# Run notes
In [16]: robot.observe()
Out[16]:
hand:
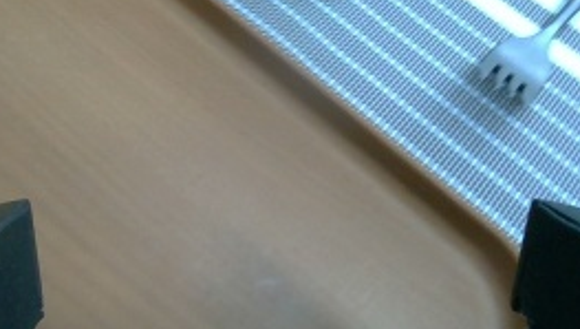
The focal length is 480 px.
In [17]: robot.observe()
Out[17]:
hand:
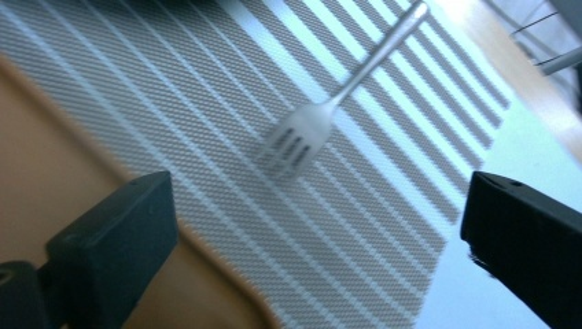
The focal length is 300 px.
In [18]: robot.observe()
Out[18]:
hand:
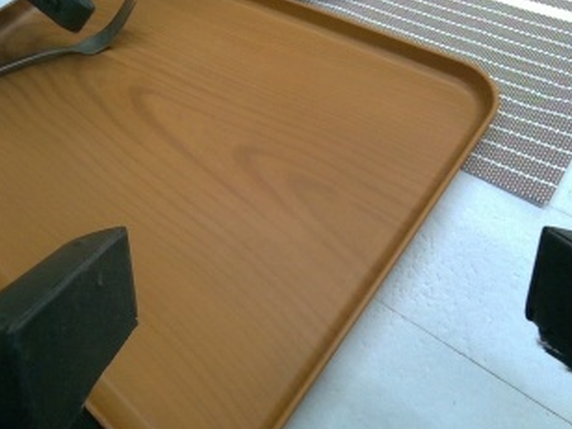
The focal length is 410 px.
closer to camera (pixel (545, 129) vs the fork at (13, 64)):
Pixel (545, 129)
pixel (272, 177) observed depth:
9.0 in
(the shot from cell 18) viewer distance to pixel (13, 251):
8.8 in
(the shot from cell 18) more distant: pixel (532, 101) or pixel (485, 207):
Pixel (532, 101)
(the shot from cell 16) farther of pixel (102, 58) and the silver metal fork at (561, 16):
The silver metal fork at (561, 16)
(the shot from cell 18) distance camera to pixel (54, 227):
9.0 in
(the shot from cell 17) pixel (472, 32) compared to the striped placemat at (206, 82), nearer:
The striped placemat at (206, 82)
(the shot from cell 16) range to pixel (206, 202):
6.0 in
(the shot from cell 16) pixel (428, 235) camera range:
6.4 in
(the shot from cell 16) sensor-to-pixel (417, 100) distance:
7.4 in
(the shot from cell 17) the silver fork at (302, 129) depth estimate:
5.8 in
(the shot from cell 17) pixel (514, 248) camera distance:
3.0 in
